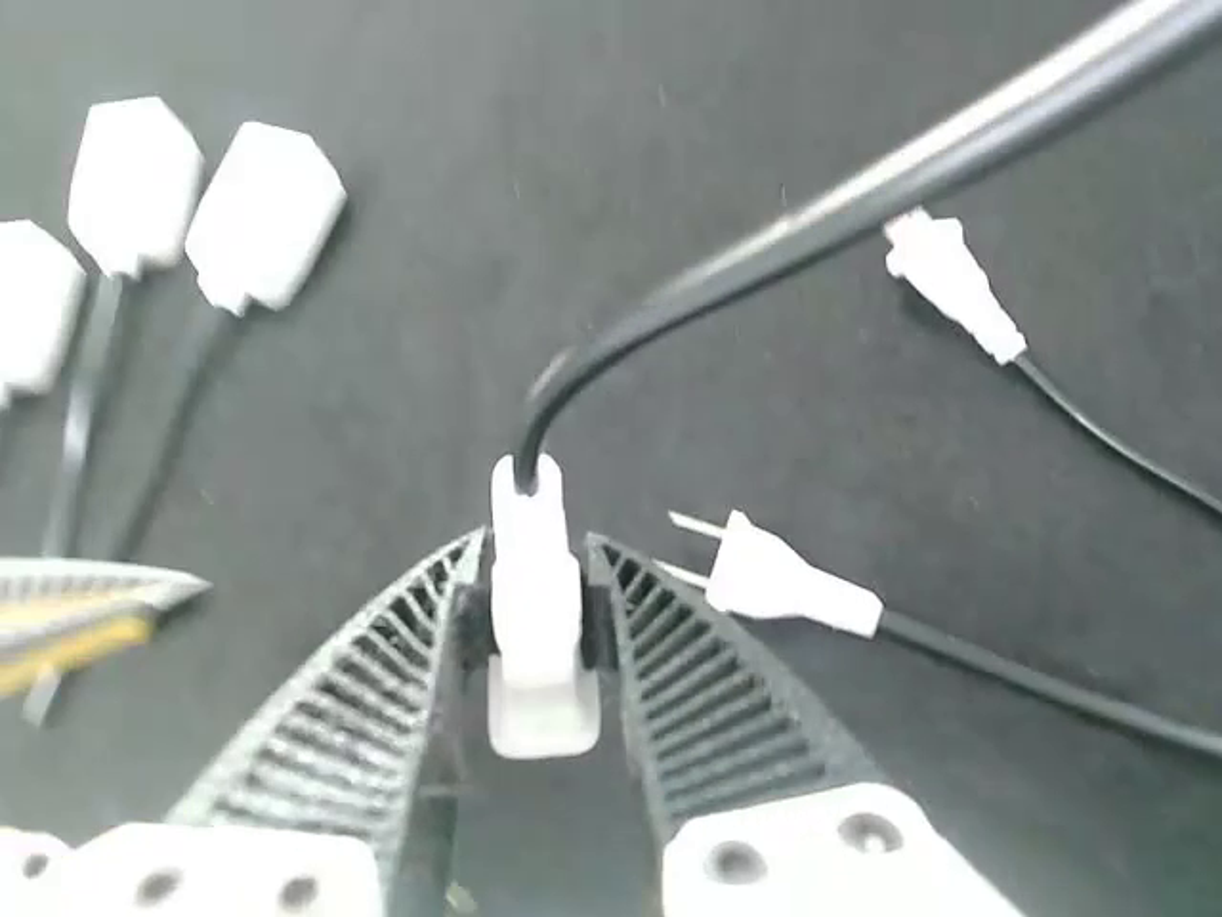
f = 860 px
Viewing this image upside down (turned, not mirrored), which side of the white socket block at pixel 138,172 is the white connector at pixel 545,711 on, left or right? Answer: left
To shift a digital zoom from framing the white plug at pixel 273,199 to framing the white connector, which horizontal direction must the view pan in the image, right or left? Answer: right
Does `assert z(the white connector) <= z(the white socket block at pixel 138,172)` pass, with z the distance along the camera's optical axis? Answer: yes
If rows were numbered upward starting from the bottom edge, which of the white connector or the white plug would be in a higher-numbered row? Answer: the white plug
From which side should air be blown at the white plug to move it toward the photo's middle, right or left? Answer: left
Under the rule 'ignore the white connector unless it is the farther of it and the white plug from the lens', is the white connector ignored? Answer: yes
